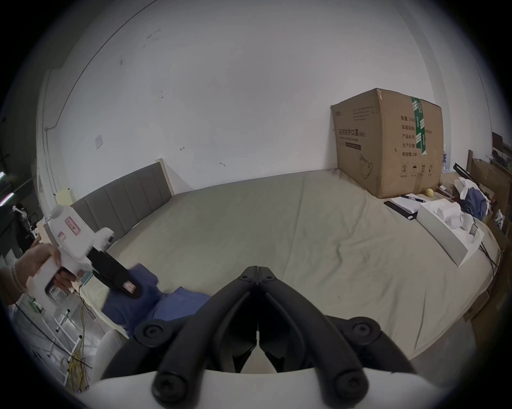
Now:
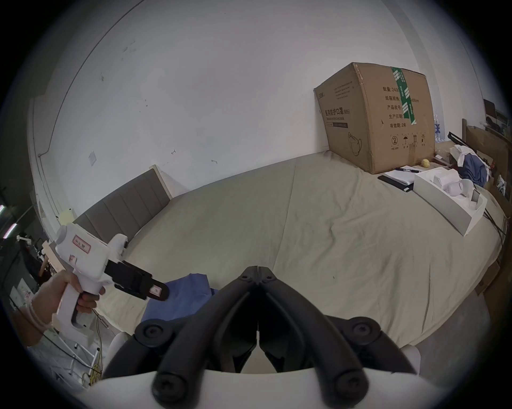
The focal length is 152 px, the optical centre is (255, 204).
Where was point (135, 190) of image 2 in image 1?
[138, 181]
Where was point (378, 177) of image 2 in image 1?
[384, 202]
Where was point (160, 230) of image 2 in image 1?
[160, 226]
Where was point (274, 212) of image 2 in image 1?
[282, 226]
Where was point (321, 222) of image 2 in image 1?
[329, 241]
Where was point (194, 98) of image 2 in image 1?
[211, 98]
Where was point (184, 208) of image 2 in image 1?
[187, 207]
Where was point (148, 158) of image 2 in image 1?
[155, 150]
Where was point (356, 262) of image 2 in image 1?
[360, 284]
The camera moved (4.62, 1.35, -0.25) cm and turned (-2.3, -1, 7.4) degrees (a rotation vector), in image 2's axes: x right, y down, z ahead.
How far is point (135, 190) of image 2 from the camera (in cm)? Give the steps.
Match in image 1: (138, 181)
Lens distortion: too large to triangulate
Depth by eye ~ 94.0 cm
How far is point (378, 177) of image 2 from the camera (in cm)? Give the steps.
Match in image 1: (384, 202)
Lens distortion: too large to triangulate
Depth by eye ~ 49.6 cm
